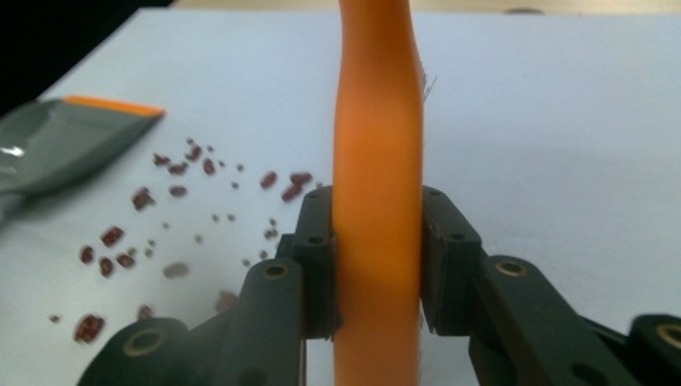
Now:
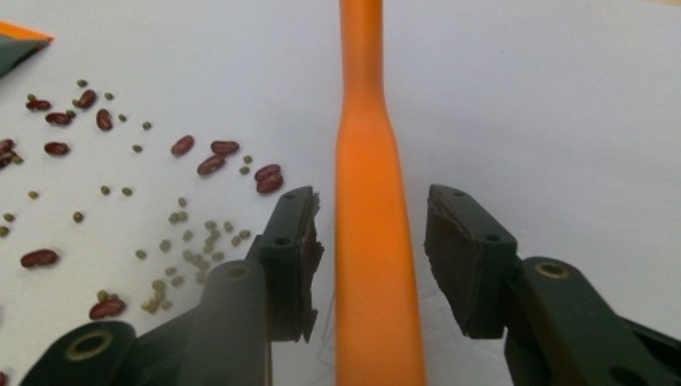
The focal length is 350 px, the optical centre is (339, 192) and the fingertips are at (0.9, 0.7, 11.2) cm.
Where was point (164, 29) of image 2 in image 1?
[245, 93]
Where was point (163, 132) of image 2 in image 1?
[252, 171]
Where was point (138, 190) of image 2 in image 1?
[239, 216]
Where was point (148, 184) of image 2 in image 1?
[246, 211]
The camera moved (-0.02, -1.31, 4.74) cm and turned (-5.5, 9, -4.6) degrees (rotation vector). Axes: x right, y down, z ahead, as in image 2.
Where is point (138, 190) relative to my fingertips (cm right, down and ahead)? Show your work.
Same point in image 1: (239, 216)
Lens distortion: small
Without the rotation = (239, 216) rotated by (5.5, -9, 4.6) degrees = (176, 172)
Shift in x = 176 − 138 = 38 px
Pixels from centre = 176 − 339 = -163 px
Depth = (focal length × move right − pixels from centre × move ahead) ÷ shift = (350 × (-0.02) − (-163) × 4.74) ÷ 38 = (-7 − (-772.62)) ÷ 38 = 765.62 ÷ 38 = 20.1 cm
Right of the camera = (x − centre x) × depth ÷ focal length = (138 − 339) × 20.1 ÷ 350 = -11.5 cm
Down from the camera = (y − centre y) × depth ÷ focal length = (190 − 192) × 20.1 ÷ 350 = -0.1 cm
Offset = (right, down, depth) − fingertips = (-11.5, -0.1, 20.1) − (0.9, 0.7, 11.2) = (-12.4, -0.8, 8.9) cm
Between the fingers? no
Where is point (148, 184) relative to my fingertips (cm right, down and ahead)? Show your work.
Same point in image 1: (246, 211)
Lens distortion: small
Without the rotation = (246, 211) rotated by (5.5, -9, 4.6) degrees = (184, 167)
Shift in x = 184 − 148 = 36 px
Pixels from centre = 184 − 339 = -155 px
Depth = (focal length × move right − pixels from centre × move ahead) ÷ shift = (350 × (-0.02) − (-155) × 4.74) ÷ 36 = (-7 − (-734.7)) ÷ 36 = 727.7 ÷ 36 = 20.2 cm
Right of the camera = (x − centre x) × depth ÷ focal length = (148 − 339) × 20.2 ÷ 350 = -11.0 cm
Down from the camera = (y − centre y) × depth ÷ focal length = (184 − 192) × 20.2 ÷ 350 = -0.5 cm
Offset = (right, down, depth) − fingertips = (-11.0, -0.5, 20.2) − (0.9, 0.7, 11.2) = (-11.9, -1.2, 9.0) cm
Between the fingers? no
